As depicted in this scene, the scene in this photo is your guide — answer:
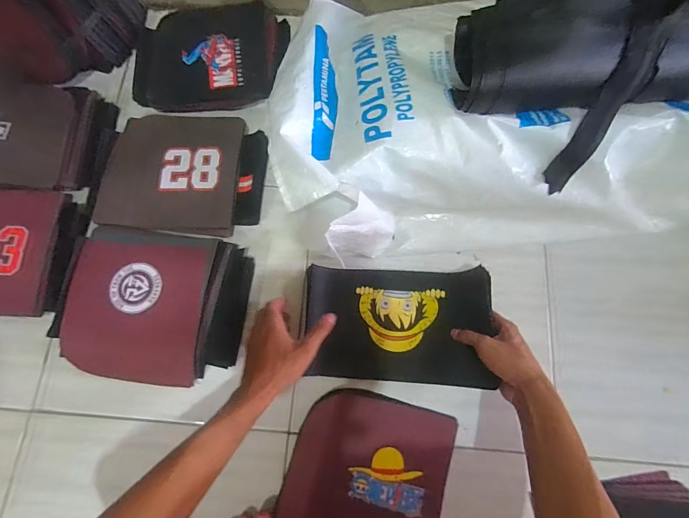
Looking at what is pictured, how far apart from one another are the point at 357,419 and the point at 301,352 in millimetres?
169

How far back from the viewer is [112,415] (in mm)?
548

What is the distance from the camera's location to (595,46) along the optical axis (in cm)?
46.9

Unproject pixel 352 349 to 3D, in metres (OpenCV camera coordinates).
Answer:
(0.013, 0.141, 0.565)

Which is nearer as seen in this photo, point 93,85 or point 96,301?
point 96,301

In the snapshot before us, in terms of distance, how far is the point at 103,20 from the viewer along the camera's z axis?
659 millimetres

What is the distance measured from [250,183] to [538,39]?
45.9 cm

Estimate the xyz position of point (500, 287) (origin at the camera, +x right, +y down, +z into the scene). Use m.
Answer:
(0.285, 0.052, 0.658)

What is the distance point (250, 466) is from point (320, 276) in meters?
0.429

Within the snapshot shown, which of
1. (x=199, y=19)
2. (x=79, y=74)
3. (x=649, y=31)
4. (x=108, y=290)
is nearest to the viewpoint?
(x=649, y=31)

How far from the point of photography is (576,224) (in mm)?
581

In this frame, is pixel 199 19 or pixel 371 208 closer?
pixel 371 208

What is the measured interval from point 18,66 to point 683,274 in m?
1.169

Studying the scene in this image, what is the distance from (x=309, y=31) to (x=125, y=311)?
0.532 metres

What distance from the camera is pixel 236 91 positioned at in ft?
2.192

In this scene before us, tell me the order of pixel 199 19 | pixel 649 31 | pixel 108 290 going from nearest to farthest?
pixel 649 31 → pixel 108 290 → pixel 199 19

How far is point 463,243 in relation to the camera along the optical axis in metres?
0.601

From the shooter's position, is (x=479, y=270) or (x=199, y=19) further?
(x=199, y=19)

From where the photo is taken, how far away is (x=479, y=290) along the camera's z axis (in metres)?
0.530

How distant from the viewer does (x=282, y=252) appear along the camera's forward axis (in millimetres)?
613

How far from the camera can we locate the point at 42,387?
55.2cm

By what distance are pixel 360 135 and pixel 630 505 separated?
706mm

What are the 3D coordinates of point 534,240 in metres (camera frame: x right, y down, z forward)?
(0.320, -0.031, 0.608)
